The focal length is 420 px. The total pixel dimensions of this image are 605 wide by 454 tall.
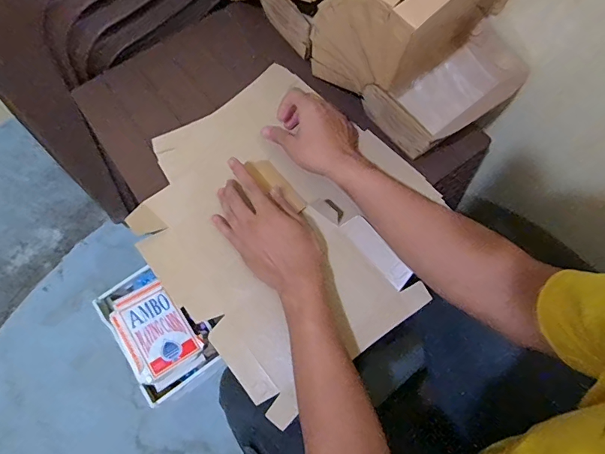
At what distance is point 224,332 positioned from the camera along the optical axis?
1.616 feet

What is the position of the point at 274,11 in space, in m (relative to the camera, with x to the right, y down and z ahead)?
(-0.041, -0.311, 0.609)

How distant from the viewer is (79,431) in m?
0.98

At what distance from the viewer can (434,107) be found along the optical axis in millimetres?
567

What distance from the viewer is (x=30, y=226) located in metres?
1.19

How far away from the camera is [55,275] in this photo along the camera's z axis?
1143 millimetres

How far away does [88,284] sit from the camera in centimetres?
112.3

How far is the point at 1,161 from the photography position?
125.2cm

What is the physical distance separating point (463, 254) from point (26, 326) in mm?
1100

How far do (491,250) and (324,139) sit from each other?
22.0cm

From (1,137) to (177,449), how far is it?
105.7 centimetres

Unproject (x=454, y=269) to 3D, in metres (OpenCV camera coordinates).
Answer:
(0.160, 0.044, 0.448)

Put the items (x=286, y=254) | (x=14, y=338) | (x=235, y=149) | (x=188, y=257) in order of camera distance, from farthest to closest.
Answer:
(x=14, y=338)
(x=235, y=149)
(x=188, y=257)
(x=286, y=254)

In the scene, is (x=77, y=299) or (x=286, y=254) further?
(x=77, y=299)

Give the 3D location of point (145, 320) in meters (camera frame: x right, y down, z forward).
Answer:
(-0.364, 0.217, 0.976)

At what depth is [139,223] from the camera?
540mm

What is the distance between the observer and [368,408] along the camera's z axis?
0.41 m

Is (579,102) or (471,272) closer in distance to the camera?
(471,272)

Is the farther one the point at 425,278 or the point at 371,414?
the point at 425,278

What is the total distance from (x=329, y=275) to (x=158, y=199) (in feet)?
0.80

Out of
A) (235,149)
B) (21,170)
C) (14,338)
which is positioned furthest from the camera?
(21,170)

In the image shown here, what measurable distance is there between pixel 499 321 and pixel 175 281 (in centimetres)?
36.3

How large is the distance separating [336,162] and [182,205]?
0.21 metres
